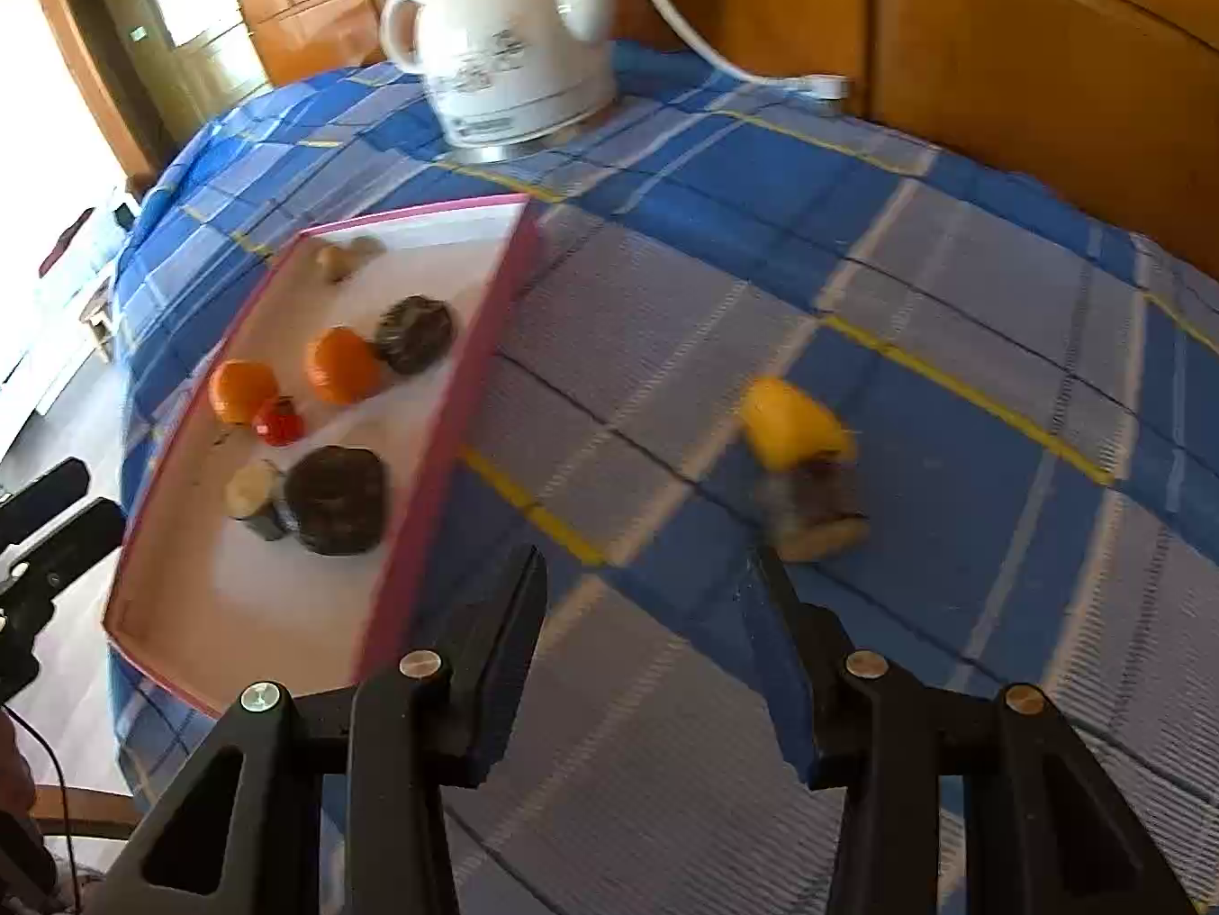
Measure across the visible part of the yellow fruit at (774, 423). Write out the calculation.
Real size ~ 3.6 cm
Edge pixels: (742, 428), (833, 414)
Size in pixels = sqrt((833 - 742)**2 + (428 - 414)**2) = 92 px
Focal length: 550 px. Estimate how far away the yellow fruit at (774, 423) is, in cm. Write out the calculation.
Distance from the camera = focal length * real size / size in pixels = 550 * 3.6 / 92 = 21.5 cm
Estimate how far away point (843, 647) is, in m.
0.084
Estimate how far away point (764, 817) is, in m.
0.142
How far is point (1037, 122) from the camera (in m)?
0.286
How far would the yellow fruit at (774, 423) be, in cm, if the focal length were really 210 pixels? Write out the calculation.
Distance from the camera = focal length * real size / size in pixels = 210 * 3.6 / 92 = 8.2 cm
